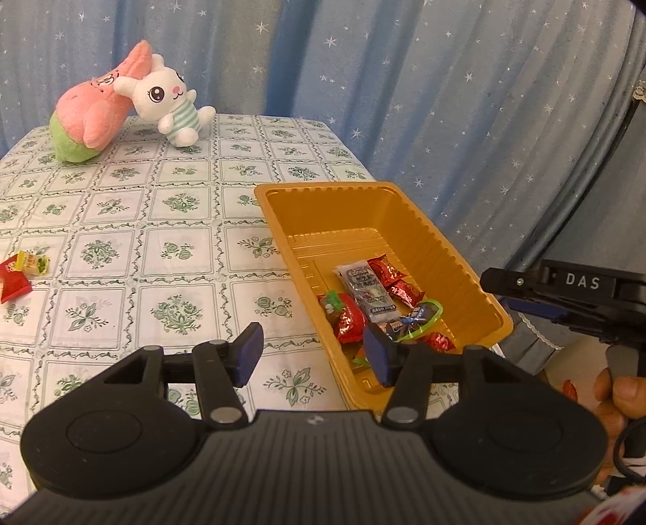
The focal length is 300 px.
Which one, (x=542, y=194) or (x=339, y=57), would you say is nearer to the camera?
(x=339, y=57)

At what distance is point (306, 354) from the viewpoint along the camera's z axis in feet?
0.886

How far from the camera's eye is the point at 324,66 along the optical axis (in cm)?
65.2

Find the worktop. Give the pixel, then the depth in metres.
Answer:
(141, 226), 0.326 metres

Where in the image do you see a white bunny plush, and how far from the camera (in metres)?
(170, 101), 0.413 metres

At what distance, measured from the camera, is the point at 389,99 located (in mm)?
736

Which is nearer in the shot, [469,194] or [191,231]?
[191,231]

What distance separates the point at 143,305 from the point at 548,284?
32.5cm

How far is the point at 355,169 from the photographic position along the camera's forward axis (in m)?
0.546

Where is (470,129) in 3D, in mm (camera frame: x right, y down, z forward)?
(441, -356, 717)

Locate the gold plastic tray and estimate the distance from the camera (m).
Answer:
[403, 210], 0.396 m

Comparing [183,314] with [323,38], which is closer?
[183,314]

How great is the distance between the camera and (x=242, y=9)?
0.486 m

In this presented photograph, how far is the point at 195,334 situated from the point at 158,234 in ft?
0.466

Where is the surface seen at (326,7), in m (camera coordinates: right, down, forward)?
(0.028, -0.593, 0.541)

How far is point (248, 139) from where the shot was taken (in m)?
0.554

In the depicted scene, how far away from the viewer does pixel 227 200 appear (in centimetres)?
39.5

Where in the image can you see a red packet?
(12, 278)

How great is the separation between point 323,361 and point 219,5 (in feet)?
2.576

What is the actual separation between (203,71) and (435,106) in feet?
2.067

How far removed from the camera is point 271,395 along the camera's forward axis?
0.765ft
